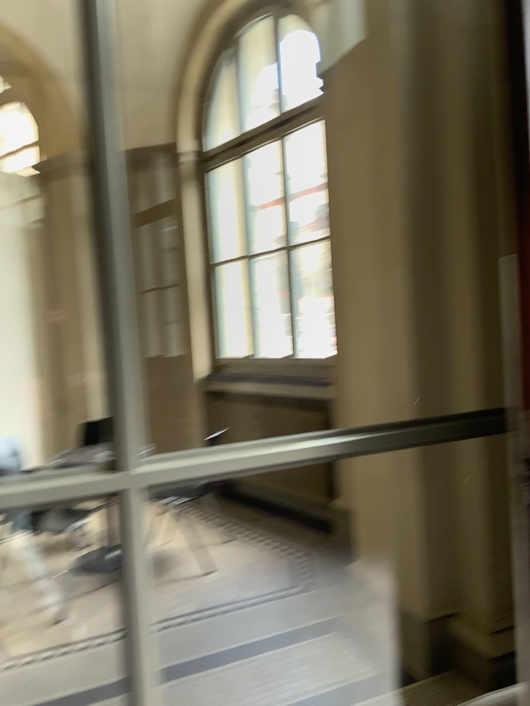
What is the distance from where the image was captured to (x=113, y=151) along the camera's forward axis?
134 cm

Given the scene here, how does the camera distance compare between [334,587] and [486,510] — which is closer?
[486,510]

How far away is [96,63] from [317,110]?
297 cm

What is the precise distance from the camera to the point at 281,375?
4.70m

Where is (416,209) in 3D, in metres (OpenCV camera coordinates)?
(0.63, -0.59, 2.46)

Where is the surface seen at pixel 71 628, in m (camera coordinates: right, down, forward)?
(-0.99, 1.42, 2.99)

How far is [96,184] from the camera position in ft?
4.50

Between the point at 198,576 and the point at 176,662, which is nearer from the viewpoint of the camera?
the point at 176,662

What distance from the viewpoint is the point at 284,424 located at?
15.4ft

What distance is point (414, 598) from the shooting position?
101 inches

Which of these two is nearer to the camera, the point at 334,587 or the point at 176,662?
the point at 176,662

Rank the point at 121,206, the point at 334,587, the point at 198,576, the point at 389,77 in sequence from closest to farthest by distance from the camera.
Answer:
the point at 121,206
the point at 389,77
the point at 334,587
the point at 198,576

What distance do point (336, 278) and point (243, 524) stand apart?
216 centimetres

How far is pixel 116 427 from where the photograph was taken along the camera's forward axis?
1.41 meters

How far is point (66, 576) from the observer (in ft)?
11.9

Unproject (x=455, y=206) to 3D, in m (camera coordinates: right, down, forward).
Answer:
(0.78, -0.60, 2.42)

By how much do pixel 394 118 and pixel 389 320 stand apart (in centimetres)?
85

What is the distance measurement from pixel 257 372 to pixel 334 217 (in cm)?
226

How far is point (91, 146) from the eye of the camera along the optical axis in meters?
1.35

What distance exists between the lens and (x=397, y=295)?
252cm

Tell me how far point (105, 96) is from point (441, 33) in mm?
1655

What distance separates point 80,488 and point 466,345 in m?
1.67

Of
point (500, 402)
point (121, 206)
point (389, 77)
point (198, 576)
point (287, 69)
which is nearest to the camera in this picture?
point (121, 206)
